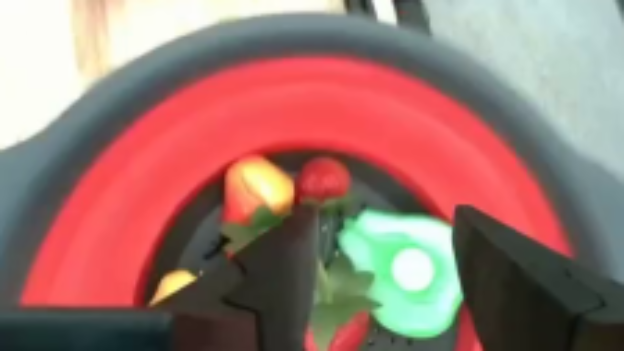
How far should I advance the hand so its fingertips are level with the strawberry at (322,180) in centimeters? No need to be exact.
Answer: Around 8 cm.
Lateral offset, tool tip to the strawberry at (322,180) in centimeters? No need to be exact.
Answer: 2 cm to the left.
